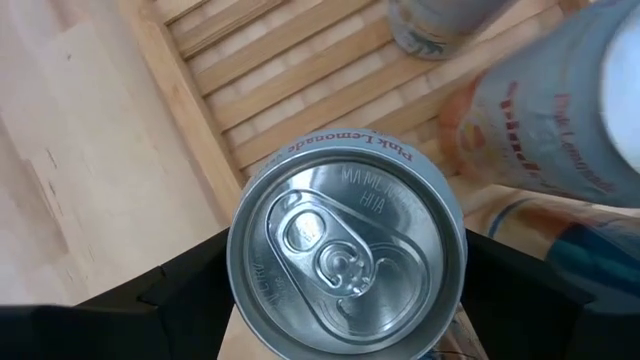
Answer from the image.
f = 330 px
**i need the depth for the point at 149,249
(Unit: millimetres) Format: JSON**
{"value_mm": 228}

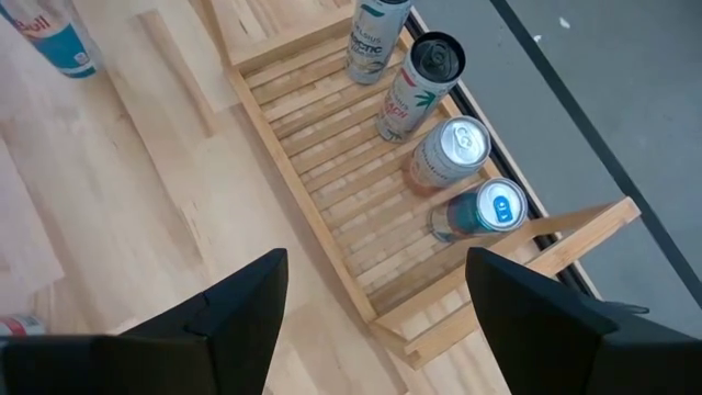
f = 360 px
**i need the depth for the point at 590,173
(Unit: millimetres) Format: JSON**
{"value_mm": 1442}

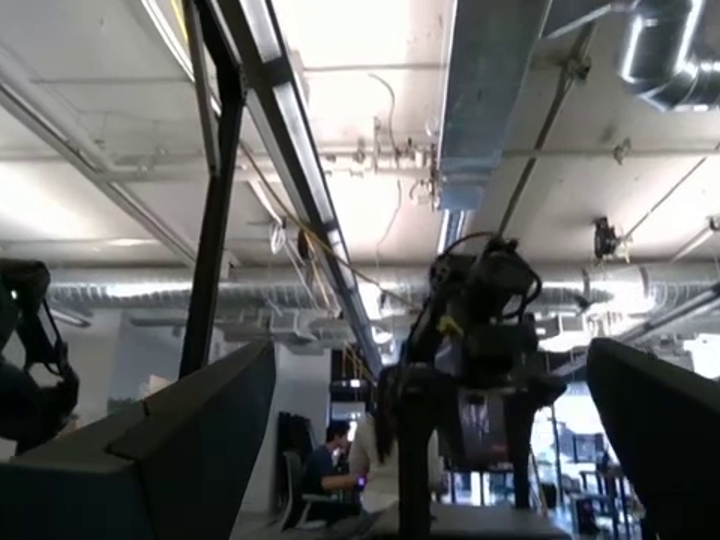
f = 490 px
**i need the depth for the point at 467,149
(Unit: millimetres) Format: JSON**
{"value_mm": 2192}

